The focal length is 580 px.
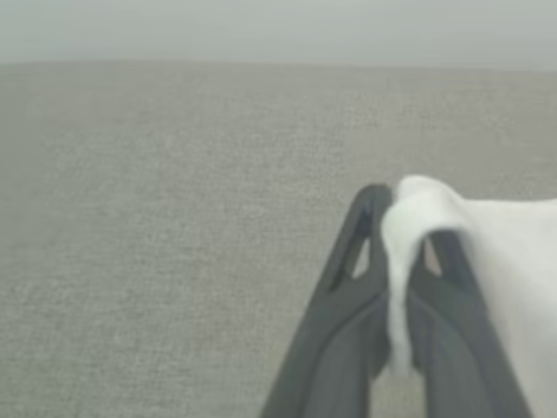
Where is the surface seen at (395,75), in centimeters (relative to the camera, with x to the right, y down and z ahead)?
(8.9, -10.3, 43.5)

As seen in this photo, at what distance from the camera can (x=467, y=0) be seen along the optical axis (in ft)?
1.93

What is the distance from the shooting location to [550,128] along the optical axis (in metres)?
0.36

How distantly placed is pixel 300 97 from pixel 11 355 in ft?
0.77

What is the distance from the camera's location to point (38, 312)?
28.4 centimetres

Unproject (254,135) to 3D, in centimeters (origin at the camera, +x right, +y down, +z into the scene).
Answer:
(-1.4, -4.7, 37.9)

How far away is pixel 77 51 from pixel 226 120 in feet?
1.25

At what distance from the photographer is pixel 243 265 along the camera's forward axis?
29.0 cm

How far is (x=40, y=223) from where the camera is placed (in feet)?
1.09

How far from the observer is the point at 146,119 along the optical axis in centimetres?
40.8

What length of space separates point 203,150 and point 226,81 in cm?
9.7

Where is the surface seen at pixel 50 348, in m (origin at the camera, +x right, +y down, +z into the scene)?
(-0.091, 0.056, 0.268)

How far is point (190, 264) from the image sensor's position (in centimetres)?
29.6

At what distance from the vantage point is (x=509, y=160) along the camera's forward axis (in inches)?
13.18

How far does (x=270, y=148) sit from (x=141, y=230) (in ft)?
0.30

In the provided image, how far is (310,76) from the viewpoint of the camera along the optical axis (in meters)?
0.44
